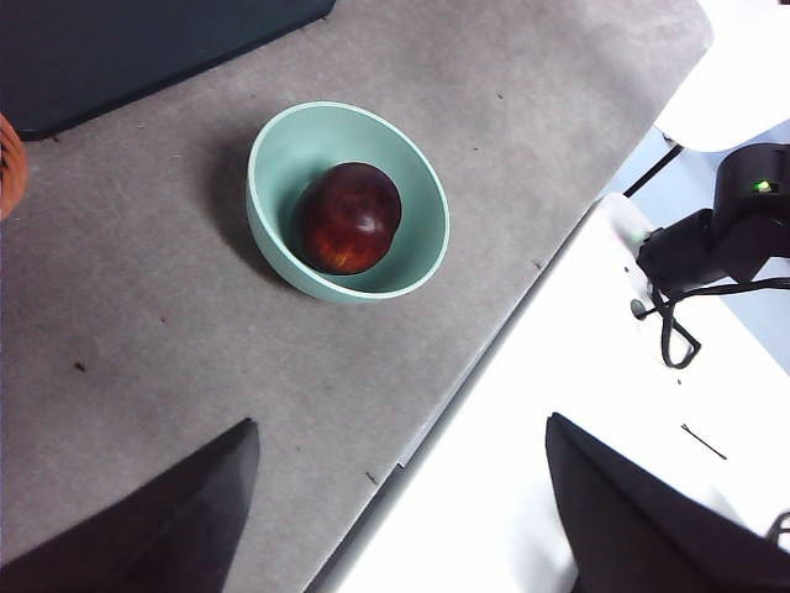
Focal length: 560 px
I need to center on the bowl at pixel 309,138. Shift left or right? left
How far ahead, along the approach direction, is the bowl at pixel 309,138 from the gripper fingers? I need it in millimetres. 244
